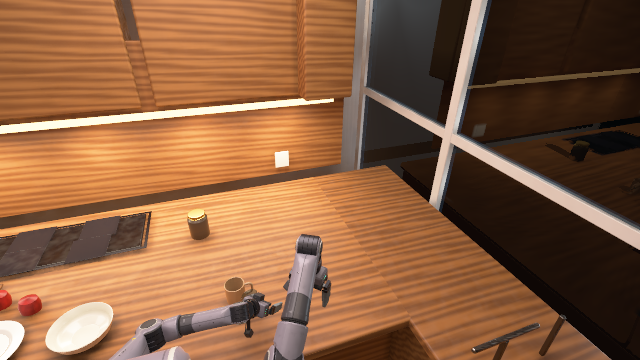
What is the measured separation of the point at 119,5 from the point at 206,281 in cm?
150.2

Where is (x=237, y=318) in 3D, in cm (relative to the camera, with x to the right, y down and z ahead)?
(-27.4, 46.0, 108.9)

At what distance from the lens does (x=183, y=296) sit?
4.829 feet

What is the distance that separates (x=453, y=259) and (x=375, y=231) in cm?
43.3

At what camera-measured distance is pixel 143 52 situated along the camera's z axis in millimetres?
1754

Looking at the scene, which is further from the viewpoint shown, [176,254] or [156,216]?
[156,216]

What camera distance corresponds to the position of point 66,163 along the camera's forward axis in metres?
1.894

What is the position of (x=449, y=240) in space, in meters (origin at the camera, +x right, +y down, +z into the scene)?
(0.721, 0.337, 1.826)

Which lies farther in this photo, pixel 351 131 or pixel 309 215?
pixel 351 131

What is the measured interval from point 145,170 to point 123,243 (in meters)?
0.512

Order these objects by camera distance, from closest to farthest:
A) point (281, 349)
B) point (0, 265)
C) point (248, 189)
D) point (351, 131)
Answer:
point (281, 349) < point (0, 265) < point (248, 189) < point (351, 131)

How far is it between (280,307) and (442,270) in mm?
836

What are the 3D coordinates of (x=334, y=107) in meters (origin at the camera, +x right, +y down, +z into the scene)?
(0.102, -0.511, 2.311)

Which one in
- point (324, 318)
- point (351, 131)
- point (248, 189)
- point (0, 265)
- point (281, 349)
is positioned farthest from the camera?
point (351, 131)

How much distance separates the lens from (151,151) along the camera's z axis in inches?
79.72

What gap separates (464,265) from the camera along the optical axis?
1.659 metres

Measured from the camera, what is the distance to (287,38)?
1.966 meters

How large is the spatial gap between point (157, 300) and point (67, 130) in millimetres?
1118

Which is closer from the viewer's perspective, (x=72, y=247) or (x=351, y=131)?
(x=72, y=247)

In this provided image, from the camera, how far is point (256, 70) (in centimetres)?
199.2

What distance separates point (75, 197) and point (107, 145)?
40.1cm

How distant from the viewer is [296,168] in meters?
2.441

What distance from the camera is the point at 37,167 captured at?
185.3 centimetres
